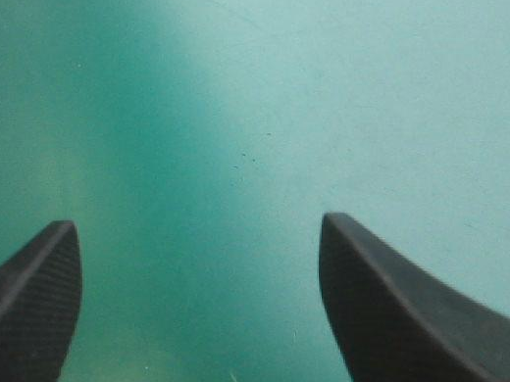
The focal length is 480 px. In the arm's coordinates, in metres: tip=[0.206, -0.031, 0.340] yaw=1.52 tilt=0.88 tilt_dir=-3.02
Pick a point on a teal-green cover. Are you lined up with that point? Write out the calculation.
Teal-green cover: at (197, 61)
Going straight down, the gripper lands at: (276, 341)
Offset right in the picture: about -0.050 m
Offset up in the picture: about 0.259 m
Picture right, in the arm's axes = (cos(yaw), sin(yaw)) = (cos(1.52), sin(1.52)) = (0.051, 0.999)
Picture up, in the arm's axes = (-sin(yaw), cos(yaw)) = (-0.999, 0.051)
Move = offset right * picture right + offset up * picture up = -0.050 * (0.051, 0.999) + 0.259 * (-0.999, 0.051) = (-0.261, -0.037) m
New position = tip + move = (0.206, -0.031) + (-0.261, -0.037) = (-0.055, -0.068) m
Distance to move = sqrt((-0.261)^2 + (-0.037)^2) = 0.264 m
Lined up (within 0.02 m)? 0.264 >= 0.02, so no
